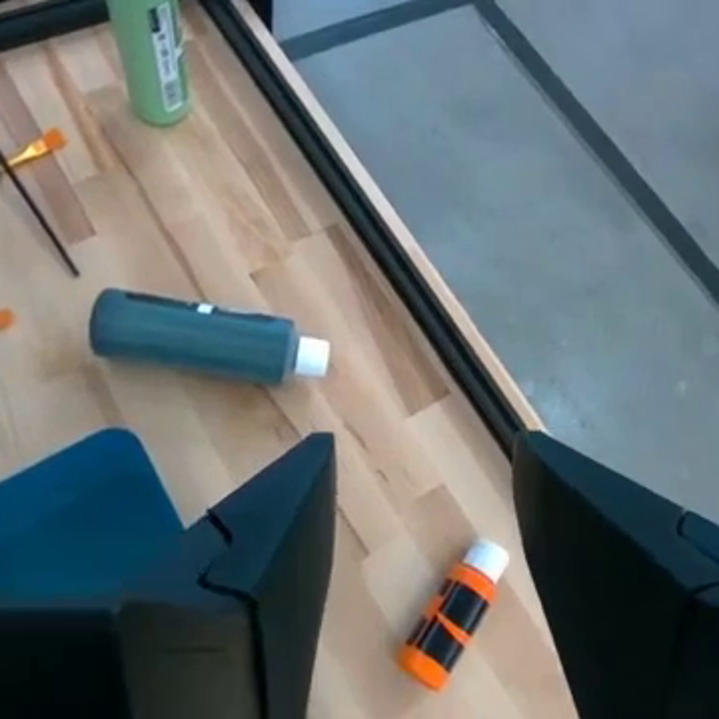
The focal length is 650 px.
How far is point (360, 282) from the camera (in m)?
0.535
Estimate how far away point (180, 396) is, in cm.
47.5
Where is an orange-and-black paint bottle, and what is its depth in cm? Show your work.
Position in the image: (454, 612)
Endpoints: (416, 678), (493, 544)
Size in pixels = √((493 − 416)² + (678 − 544)²) = 155 px
Real size ≈ 9.8 cm
Depth = focal length × real size / size in pixels = 650 × 9.8 / 155 = 41.1 cm
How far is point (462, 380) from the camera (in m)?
0.511
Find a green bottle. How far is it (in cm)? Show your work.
Position in the image: (152, 28)
Endpoints: (122, 64), (183, 57)
Size in pixels = √((183 − 122)² + (64 − 57)²) = 61 px
Real size ≈ 4.8 cm
Depth = focal length × real size / size in pixels = 650 × 4.8 / 61 = 51.1 cm
